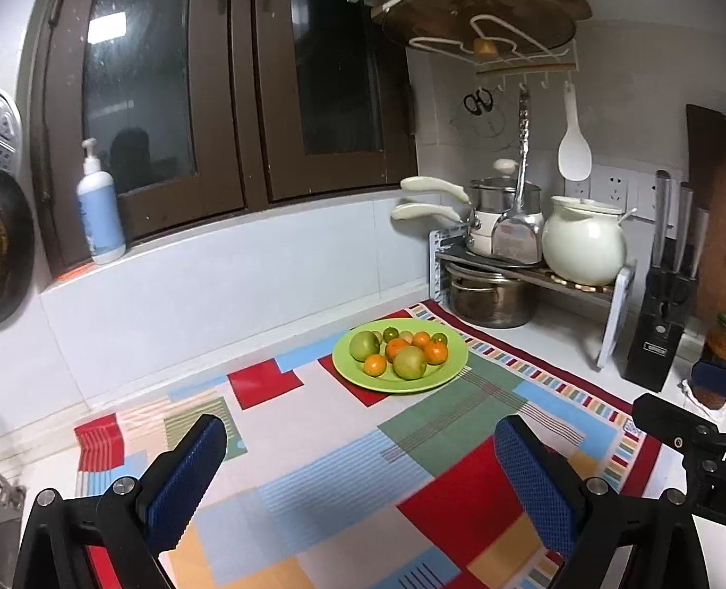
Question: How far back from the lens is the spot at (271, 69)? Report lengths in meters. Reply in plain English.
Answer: The range from the camera to the spot at (271, 69) is 0.471 m.

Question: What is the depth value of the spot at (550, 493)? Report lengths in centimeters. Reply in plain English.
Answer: From where the picture was taken, the spot at (550, 493) is about 6.2 cm away.

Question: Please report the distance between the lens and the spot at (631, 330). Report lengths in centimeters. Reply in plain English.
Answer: Looking through the camera, the spot at (631, 330) is about 50.3 cm away.

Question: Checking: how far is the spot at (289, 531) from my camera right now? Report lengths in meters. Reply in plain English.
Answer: Along the camera's viewing axis, the spot at (289, 531) is 0.252 m out.

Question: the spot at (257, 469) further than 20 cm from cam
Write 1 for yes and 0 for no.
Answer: 1

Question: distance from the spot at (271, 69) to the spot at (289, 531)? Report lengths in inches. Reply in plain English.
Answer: The distance from the spot at (271, 69) to the spot at (289, 531) is 26.9 in.

